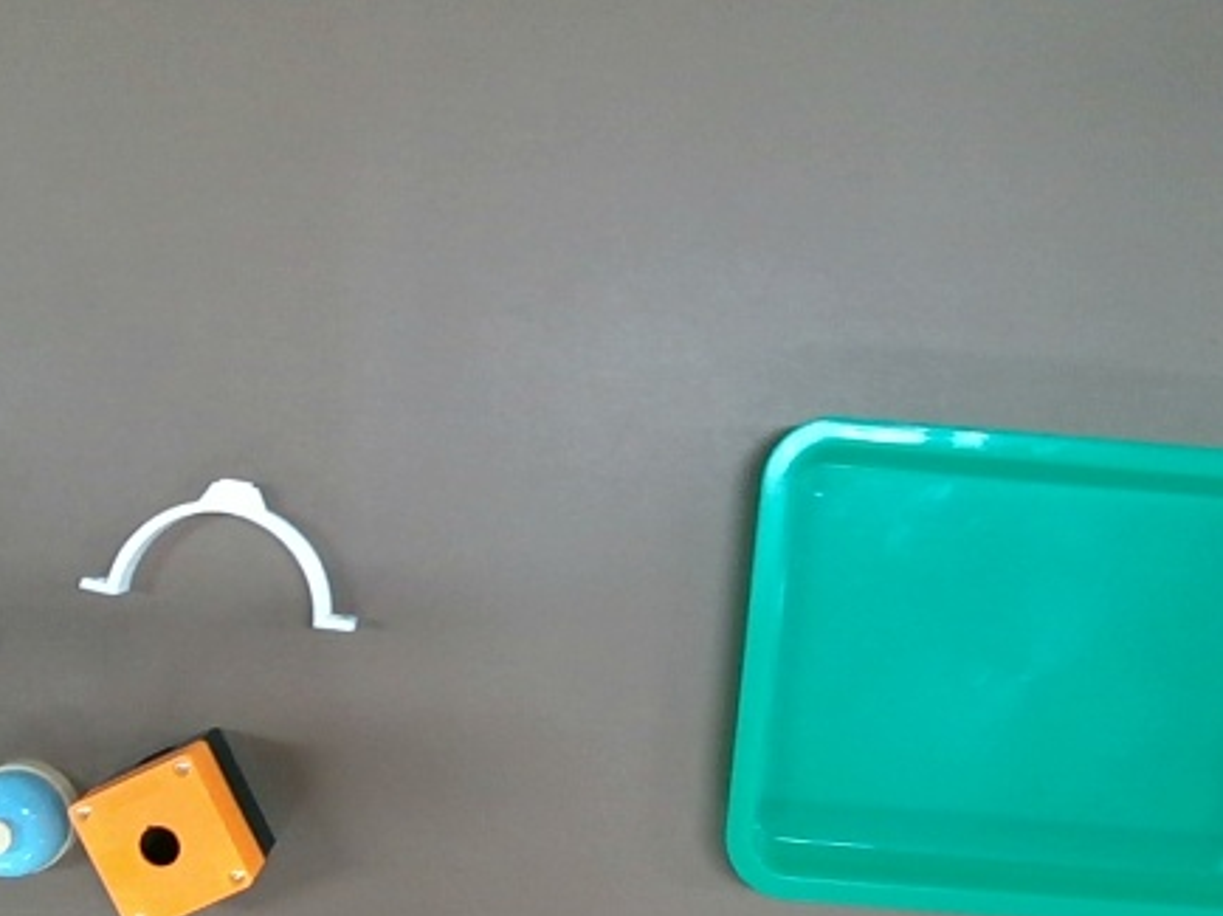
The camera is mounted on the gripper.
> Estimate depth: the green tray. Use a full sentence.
The depth of the green tray is 0.610 m.
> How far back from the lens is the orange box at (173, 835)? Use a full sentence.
Relative to the camera, the orange box at (173, 835) sits at a depth of 0.571 m.
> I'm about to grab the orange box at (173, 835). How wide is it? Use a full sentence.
The true width of the orange box at (173, 835) is 0.088 m.
